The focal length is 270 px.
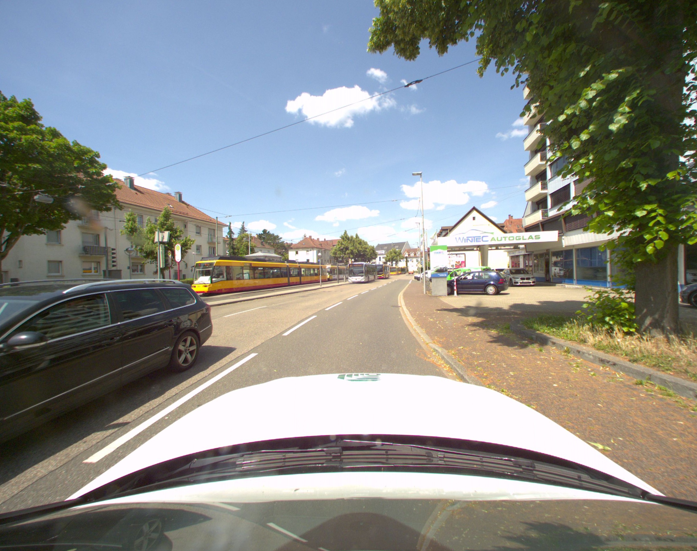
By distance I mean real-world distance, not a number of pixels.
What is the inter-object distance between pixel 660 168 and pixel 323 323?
7.60 m

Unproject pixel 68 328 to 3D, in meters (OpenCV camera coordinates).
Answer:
(-3.27, 0.61, 3.20)

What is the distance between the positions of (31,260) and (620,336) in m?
37.8

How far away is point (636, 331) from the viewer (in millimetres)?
4222

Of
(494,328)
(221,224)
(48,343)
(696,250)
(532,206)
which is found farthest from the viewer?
(221,224)

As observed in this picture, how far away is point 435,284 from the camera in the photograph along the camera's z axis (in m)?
16.0

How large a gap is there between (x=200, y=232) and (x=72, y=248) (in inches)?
639

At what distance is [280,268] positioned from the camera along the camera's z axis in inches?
1256

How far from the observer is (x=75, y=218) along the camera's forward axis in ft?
60.9

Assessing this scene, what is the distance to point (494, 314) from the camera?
28.8 feet

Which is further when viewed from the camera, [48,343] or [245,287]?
[245,287]

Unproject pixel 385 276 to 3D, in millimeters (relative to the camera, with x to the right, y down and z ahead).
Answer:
(8308, 207, 59176)

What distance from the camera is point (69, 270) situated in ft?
87.0

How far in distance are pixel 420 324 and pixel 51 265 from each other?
3467cm

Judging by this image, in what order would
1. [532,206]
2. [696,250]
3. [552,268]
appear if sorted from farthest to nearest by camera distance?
[532,206] > [552,268] > [696,250]

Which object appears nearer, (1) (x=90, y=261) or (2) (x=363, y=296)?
(2) (x=363, y=296)

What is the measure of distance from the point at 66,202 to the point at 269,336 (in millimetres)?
19167

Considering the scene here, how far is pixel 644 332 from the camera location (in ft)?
13.6

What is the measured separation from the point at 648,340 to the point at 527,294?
39.0 ft

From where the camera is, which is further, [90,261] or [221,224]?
[221,224]

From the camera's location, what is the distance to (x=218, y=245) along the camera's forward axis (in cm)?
4553

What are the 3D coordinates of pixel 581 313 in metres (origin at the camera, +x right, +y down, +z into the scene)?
(4.39, 0.71, 4.90)

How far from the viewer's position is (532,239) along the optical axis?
20590 millimetres
